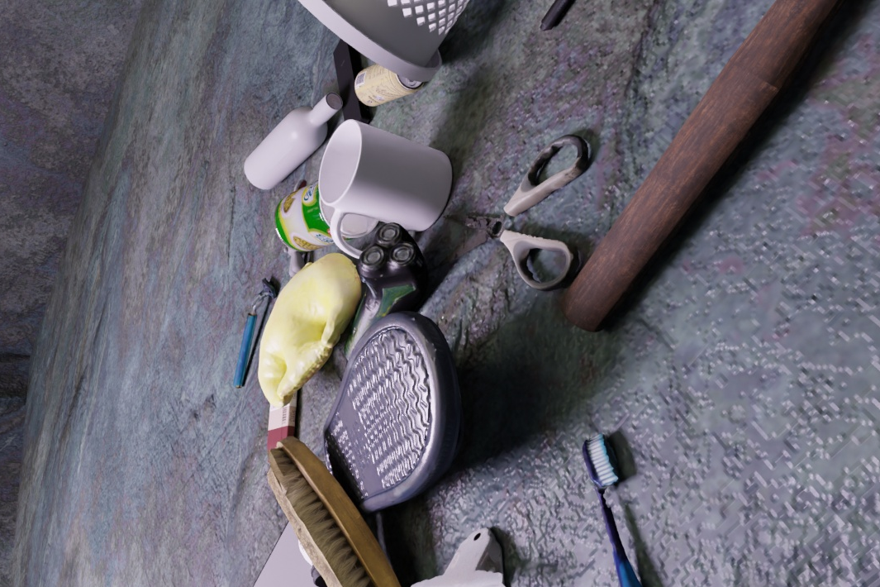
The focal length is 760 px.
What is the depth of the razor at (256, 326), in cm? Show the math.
Edges: (272, 278), (233, 386)
True span across the view: about 14.4 cm
Span in pixels = sqrt((272 - 233)^2 + (386 - 278)^2) = 115 px
Distance = focal length * true span / span in pixels = 760 * 14.4 / 115 = 95.2 cm
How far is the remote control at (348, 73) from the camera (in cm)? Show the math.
Edges: (343, 41), (359, 121)
True span across the view: about 9.1 cm
Span in pixels = sqrt((359 - 343)^2 + (121 - 41)^2) = 82 px
Distance = focal length * true span / span in pixels = 760 * 9.1 / 82 = 84.3 cm
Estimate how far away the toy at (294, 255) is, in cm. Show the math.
Edges: (297, 184), (297, 272)
True span across the view: about 10.2 cm
Span in pixels = 272 - 184 = 88 px
Distance = focal length * true span / span in pixels = 760 * 10.2 / 88 = 88.1 cm
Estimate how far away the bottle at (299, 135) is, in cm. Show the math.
Edges: (250, 183), (338, 95)
True span across the view: about 15.0 cm
Span in pixels = sqrt((338 - 250)^2 + (183 - 95)^2) = 124 px
Distance = focal length * true span / span in pixels = 760 * 15.0 / 124 = 91.9 cm
